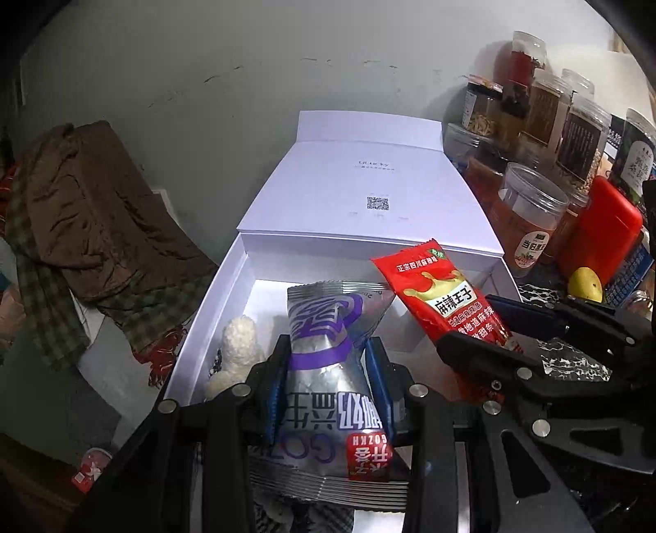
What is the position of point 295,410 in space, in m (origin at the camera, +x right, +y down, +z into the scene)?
(-0.010, 0.044, 0.074)

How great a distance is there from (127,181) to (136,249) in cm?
18.1

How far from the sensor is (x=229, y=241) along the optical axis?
66.3 centimetres

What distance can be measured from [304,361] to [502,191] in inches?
10.18

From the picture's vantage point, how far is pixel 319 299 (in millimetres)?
110

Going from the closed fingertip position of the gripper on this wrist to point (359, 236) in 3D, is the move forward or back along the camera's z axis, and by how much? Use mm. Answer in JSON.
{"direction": "forward", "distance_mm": 52}

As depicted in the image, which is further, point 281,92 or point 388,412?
point 281,92

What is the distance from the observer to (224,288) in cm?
16.9

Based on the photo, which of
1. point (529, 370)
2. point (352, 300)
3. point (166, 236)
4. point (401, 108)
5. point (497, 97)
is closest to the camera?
point (529, 370)

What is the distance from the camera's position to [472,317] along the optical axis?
0.12 meters

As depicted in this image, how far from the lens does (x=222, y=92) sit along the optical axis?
0.36 metres

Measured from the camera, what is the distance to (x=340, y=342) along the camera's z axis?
3.63 inches

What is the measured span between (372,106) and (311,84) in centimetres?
10.9

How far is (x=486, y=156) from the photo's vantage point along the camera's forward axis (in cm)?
23.8

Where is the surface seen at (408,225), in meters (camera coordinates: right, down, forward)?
(0.065, -0.041, 0.190)

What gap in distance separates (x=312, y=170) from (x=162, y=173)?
0.52 metres

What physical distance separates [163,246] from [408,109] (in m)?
0.64

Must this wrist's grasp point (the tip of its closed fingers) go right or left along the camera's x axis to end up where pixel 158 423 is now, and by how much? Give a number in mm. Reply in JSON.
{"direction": "left", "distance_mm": 51}

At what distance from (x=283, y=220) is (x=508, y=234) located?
22.7cm

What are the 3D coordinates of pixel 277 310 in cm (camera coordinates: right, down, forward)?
(-4.1, 2.7, 20.6)

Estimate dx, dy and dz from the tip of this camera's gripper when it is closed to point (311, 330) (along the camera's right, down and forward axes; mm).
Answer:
(-6, -15, -37)

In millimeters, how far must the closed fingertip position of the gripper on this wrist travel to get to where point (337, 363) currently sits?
47

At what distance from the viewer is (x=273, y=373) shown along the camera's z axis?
3.39 inches

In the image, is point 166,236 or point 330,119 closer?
point 330,119

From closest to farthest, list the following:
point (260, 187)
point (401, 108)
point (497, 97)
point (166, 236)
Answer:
point (497, 97), point (401, 108), point (260, 187), point (166, 236)

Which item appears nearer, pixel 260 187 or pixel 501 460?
pixel 501 460

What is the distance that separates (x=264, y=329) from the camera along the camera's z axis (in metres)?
0.19
